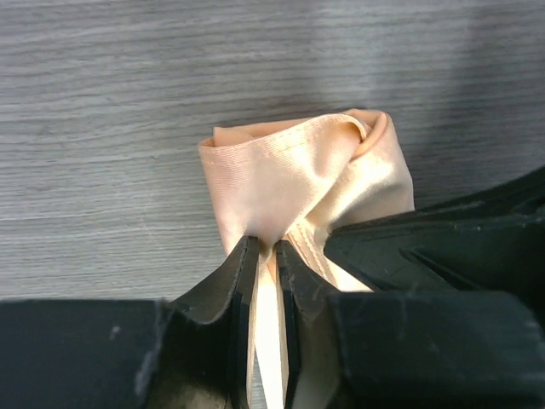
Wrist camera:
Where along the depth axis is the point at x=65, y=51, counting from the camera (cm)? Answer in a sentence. The point at x=65, y=51 appears at a camera distance of 13.4 cm.
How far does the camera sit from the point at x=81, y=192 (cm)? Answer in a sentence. From where the picture was taken, the point at x=81, y=192 is about 15.5 cm away.
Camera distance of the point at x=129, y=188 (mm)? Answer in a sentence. The distance from the camera to the point at x=129, y=188 is 155 mm.
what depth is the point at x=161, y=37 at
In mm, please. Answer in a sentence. The point at x=161, y=37 is at a depth of 133 mm.
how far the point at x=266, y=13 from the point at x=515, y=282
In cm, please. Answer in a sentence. Measured in 3D, the distance from the point at x=266, y=13 to the point at x=515, y=282 is 13.2 cm.
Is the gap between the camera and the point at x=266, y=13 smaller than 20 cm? yes
